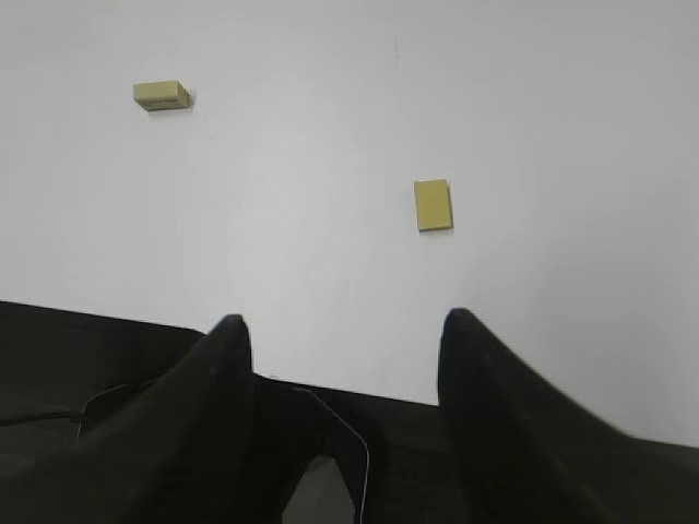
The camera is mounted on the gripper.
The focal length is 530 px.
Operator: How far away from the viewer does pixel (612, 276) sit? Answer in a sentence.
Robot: From the viewpoint of this photo, pixel (612, 276) is 33.6 cm away.
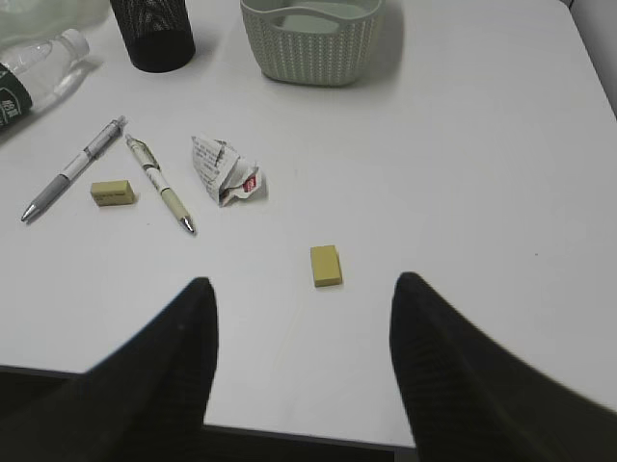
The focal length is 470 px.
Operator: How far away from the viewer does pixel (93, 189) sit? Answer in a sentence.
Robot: From the viewpoint of this photo, pixel (93, 189) is 42.0 cm away.
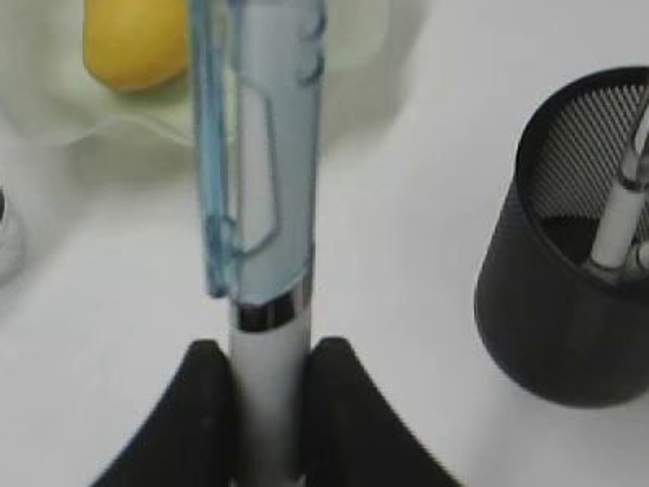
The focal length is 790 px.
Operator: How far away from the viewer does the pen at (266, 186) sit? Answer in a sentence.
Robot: From the viewpoint of this photo, the pen at (266, 186) is 8.5 cm away.
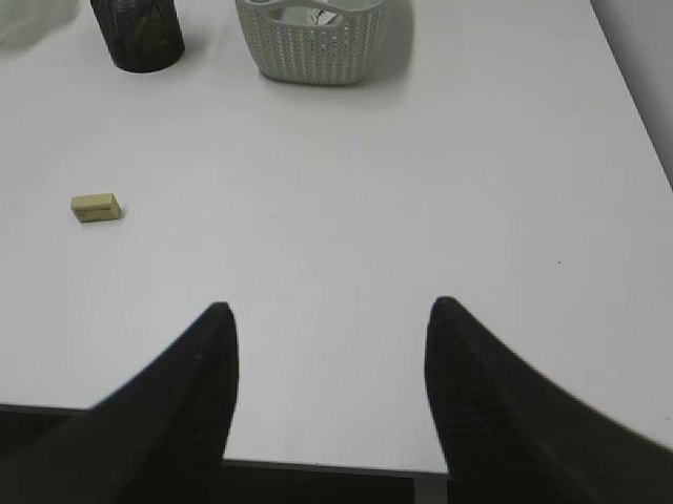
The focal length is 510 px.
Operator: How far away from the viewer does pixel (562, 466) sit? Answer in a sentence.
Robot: From the viewpoint of this photo, pixel (562, 466) is 6.1 cm away.
